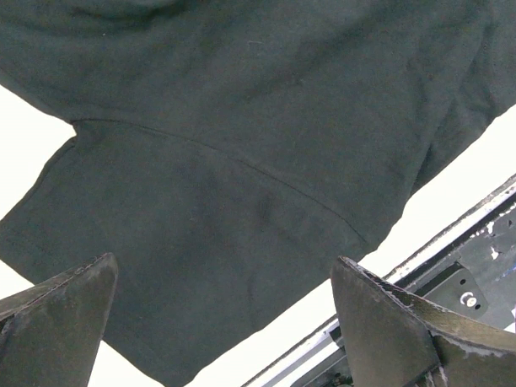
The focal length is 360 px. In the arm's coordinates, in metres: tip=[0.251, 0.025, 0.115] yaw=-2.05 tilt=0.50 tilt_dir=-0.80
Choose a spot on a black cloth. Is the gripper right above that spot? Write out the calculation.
Black cloth: at (267, 114)
Spot straight below the gripper: (203, 186)
Error right in the picture: about 0.041 m
Error up in the picture: about 0.046 m
Picture right, in the arm's axes = (cos(yaw), sin(yaw)) = (cos(-2.05), sin(-2.05)) = (-0.461, -0.887)
Picture up, in the arm's axes = (-sin(yaw), cos(yaw)) = (0.887, -0.461)
Move = error right * picture right + error up * picture up = 0.041 * (-0.461, -0.887) + 0.046 * (0.887, -0.461) = (0.022, -0.058) m
Goal = tip + move = (0.251, 0.025) + (0.022, -0.058) = (0.273, -0.033) m
Length of the move = sqrt(0.022^2 + (-0.058)^2) = 0.062 m
Lined up (within 0.02 m)? 0.062 >= 0.02, so no
